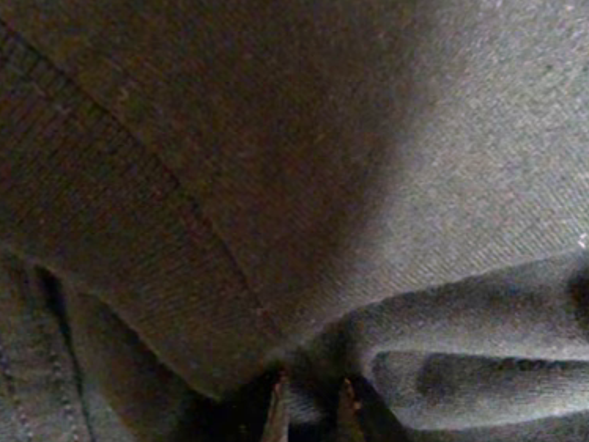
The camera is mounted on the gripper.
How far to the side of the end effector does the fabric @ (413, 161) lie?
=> right 1.6 cm
